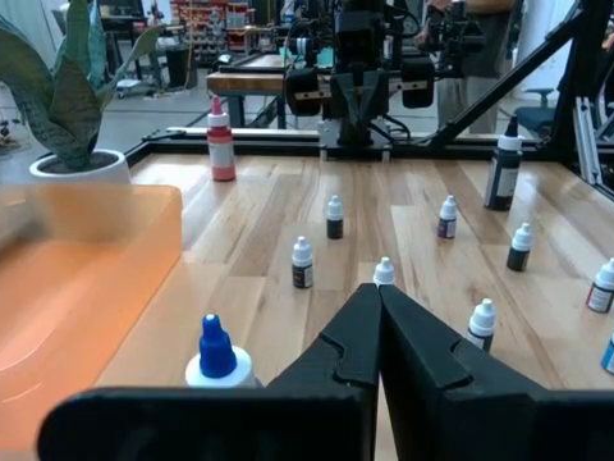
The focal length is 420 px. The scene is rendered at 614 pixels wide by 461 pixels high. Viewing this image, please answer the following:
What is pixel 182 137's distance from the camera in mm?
727

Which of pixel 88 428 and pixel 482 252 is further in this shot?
pixel 482 252

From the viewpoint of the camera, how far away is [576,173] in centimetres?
59.4

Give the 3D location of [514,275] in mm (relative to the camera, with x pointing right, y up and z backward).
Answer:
(185, -40, -351)

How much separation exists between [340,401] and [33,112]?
0.502 m

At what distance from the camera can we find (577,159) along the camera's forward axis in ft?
2.154

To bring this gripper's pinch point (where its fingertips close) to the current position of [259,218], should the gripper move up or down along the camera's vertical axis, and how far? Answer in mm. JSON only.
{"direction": "up", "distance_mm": 33}

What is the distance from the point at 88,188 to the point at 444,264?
0.362 m

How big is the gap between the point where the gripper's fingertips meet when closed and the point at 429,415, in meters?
0.045

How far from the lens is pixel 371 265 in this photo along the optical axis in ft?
1.224

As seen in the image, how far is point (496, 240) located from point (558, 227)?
3.25 inches

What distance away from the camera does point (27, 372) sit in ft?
0.769

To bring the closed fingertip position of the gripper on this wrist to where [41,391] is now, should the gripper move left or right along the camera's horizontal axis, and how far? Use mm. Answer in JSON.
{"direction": "left", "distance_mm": 169}

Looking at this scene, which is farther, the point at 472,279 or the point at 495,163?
the point at 495,163

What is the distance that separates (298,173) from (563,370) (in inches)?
16.00

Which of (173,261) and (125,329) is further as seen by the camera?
(173,261)

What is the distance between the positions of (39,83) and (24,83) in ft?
0.036

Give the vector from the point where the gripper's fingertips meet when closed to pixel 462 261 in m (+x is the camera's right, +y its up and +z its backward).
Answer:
(0.125, -0.009, -0.266)

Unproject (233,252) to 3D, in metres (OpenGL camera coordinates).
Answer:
(-0.068, -0.021, -0.399)

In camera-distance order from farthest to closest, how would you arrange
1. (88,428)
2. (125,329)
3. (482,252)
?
(482,252), (125,329), (88,428)

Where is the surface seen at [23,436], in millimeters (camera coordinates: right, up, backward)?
(-154, -112, -239)

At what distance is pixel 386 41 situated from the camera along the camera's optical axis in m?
0.502

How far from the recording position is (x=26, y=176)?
453 mm

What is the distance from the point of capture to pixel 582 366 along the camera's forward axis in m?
0.259

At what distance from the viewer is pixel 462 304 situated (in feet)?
1.052

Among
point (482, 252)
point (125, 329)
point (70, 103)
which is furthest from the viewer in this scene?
point (70, 103)

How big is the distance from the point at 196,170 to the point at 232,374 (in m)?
0.457
